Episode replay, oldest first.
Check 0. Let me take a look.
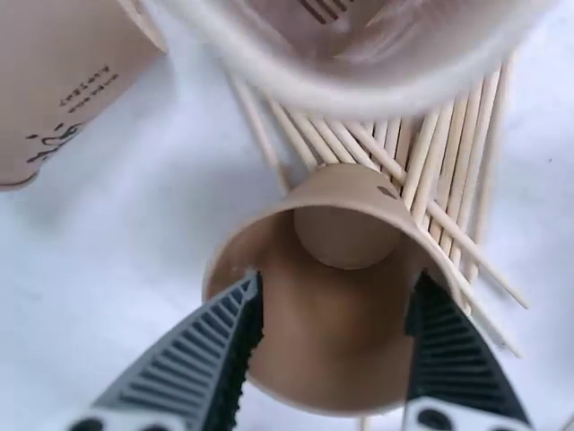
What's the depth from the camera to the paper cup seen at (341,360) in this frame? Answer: 14.9 centimetres
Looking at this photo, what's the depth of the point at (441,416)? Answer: 7.3 centimetres
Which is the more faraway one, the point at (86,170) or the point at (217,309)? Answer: The point at (86,170)
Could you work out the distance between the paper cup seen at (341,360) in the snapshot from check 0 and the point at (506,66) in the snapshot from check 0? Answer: 15.0 centimetres
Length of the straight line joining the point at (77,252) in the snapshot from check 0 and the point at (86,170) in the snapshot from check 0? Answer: 4.9 centimetres
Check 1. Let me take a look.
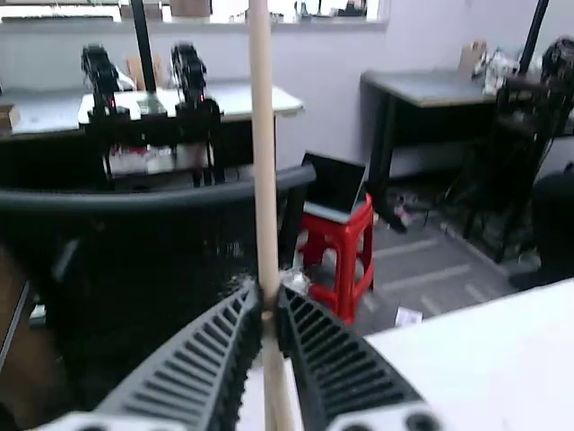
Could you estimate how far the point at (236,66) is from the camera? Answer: 187.4 centimetres
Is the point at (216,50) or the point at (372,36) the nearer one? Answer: The point at (216,50)
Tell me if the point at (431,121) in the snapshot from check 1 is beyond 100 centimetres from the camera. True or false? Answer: True
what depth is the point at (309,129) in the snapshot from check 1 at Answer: 221.4 centimetres
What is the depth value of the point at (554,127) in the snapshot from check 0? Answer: 19.5 centimetres
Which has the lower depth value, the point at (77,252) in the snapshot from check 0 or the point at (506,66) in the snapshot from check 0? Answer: The point at (506,66) in the snapshot from check 0
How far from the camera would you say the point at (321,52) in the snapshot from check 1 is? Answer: 203.5 centimetres
